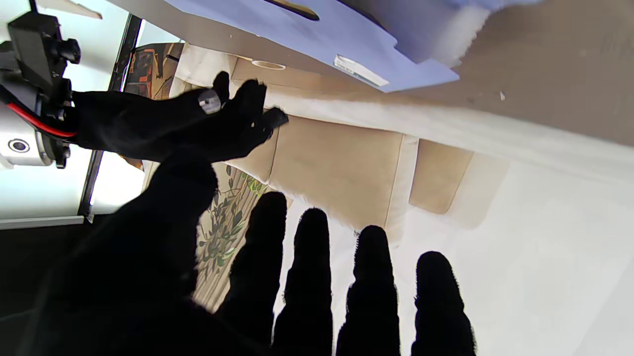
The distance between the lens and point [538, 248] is 0.36m.
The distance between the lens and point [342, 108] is 0.63m.
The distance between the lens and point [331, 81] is 0.66m.
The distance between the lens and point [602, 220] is 0.33m.
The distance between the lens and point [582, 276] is 0.33m.
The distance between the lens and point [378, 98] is 0.56m.
